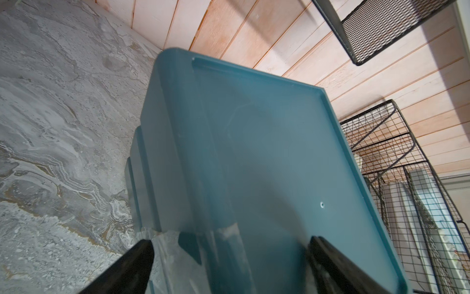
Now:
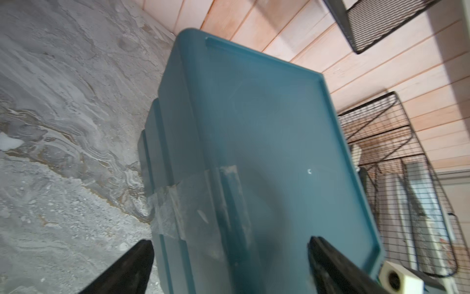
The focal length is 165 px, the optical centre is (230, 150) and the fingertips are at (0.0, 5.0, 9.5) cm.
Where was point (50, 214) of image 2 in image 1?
[18, 263]
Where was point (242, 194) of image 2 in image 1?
[247, 262]
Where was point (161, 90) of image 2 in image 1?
[143, 118]
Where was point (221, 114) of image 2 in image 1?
[216, 151]
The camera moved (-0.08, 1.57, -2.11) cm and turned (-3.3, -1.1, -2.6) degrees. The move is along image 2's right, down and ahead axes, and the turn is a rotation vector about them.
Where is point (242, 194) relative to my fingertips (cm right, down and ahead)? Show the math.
In image 1: (247, 262)
Lens distortion: small
Corrected for the turn = (247, 262) rotated by (3.3, 1.1, 2.6) degrees = (245, 250)
Disparity in y = 250 - 194 = 56 px
Pixels from centre = 250 - 150 = 100 px
Depth = (focal length * move down - pixels from centre * move ahead) / disparity = (165 * 1.57 - 100 * (-2.11)) / 56 = (259.05 - (-211)) / 56 = 470.05 / 56 = 8.4 cm
Right of the camera = (x - centre x) * depth / focal length = (242 - 230) * 8.4 / 165 = 0.6 cm
Down from the camera = (y - centre y) * depth / focal length = (194 - 150) * 8.4 / 165 = 2.2 cm
From the fingertips = (right, down, depth) - fingertips = (0.6, 2.2, 8.4) - (0.0, 5.0, 9.5) = (0.6, -2.8, -1.1) cm
Between the fingers? no
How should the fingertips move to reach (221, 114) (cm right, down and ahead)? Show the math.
In image 1: (216, 151)
Lens distortion: small, but non-square pixels can throw off triangulation
Depth ≈ 9.5 cm
Right of the camera ≈ -0.5 cm
Down from the camera ≈ -1.9 cm
From the fingertips = (right, down, depth) - fingertips = (-0.5, -1.9, 9.5) - (0.0, 5.0, 9.5) = (-0.5, -6.9, 0.0) cm
Between the fingers? no
